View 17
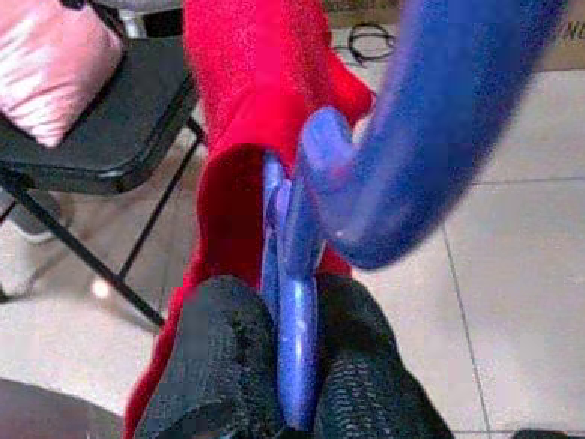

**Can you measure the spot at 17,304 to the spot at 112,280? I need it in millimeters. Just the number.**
328

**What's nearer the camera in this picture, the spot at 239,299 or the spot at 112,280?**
spot at 239,299

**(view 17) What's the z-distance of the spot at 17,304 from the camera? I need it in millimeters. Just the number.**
1218

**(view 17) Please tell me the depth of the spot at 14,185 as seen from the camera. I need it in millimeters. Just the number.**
894

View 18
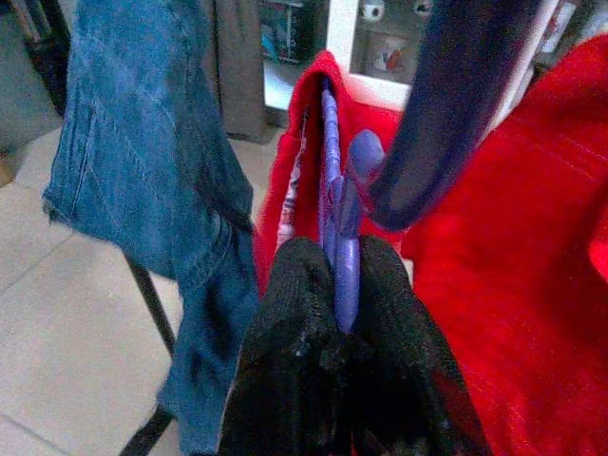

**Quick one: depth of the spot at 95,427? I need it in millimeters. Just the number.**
768

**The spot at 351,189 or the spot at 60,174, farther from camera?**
spot at 60,174

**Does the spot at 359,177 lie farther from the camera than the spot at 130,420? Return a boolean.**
false

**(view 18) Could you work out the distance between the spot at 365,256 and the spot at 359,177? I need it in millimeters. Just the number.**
20

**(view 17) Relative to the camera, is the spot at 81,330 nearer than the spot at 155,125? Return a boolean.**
false

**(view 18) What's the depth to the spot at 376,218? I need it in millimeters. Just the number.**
60

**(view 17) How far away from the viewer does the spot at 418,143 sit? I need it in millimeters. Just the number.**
63

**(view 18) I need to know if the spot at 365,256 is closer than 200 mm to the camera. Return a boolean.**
true

